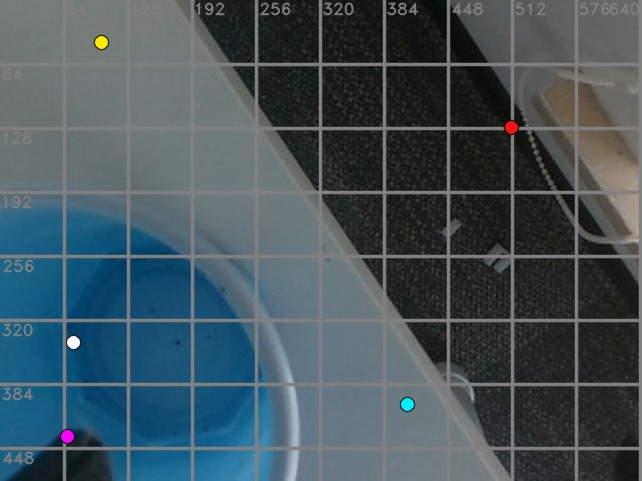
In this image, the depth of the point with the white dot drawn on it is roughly 216 millimetres.
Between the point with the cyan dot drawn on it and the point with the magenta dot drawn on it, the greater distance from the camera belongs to the point with the cyan dot drawn on it.
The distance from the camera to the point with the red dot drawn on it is 892 millimetres.
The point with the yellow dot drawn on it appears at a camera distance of 216 millimetres.
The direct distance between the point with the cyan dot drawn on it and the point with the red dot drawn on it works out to 711 millimetres.
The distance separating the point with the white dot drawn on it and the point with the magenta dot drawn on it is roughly 106 millimetres.
